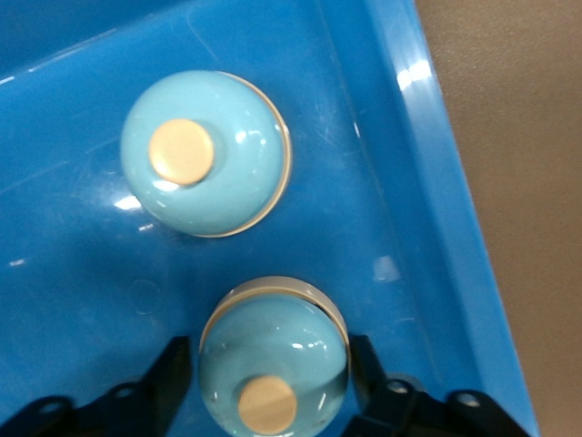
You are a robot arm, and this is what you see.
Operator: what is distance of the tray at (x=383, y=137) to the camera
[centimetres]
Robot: Estimated at 13.2 centimetres.
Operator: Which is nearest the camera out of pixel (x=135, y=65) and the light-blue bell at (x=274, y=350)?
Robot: Closer: the light-blue bell at (x=274, y=350)
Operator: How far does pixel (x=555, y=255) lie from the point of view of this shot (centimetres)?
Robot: I'd estimate 15.0 centimetres.
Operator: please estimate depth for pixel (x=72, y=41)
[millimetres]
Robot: Looks like 142 millimetres.
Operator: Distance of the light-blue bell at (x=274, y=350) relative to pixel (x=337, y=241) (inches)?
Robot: Somewhere around 2.1 inches.
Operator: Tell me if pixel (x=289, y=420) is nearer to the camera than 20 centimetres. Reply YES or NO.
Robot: YES
